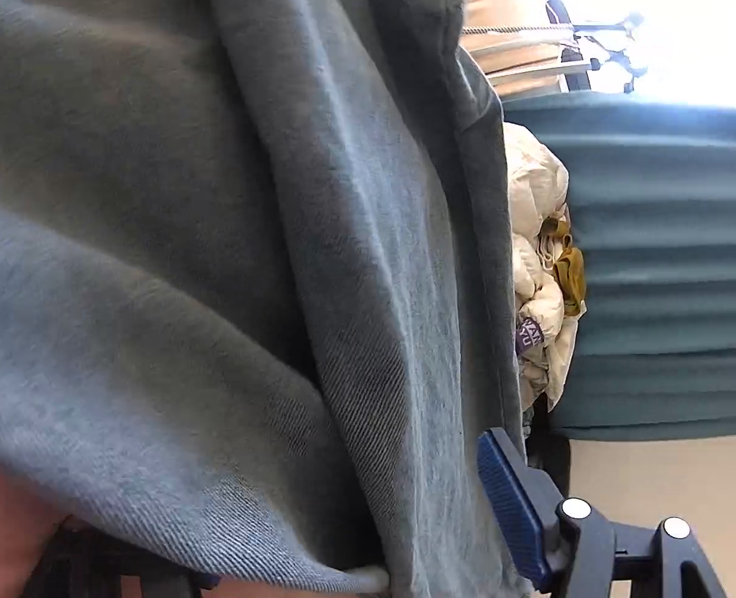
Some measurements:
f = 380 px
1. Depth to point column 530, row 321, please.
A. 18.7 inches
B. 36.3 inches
B
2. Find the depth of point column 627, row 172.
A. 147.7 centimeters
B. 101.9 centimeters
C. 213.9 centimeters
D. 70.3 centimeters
B
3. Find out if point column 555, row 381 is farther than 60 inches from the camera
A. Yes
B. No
B
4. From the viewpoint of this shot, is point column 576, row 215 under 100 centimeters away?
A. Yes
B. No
B
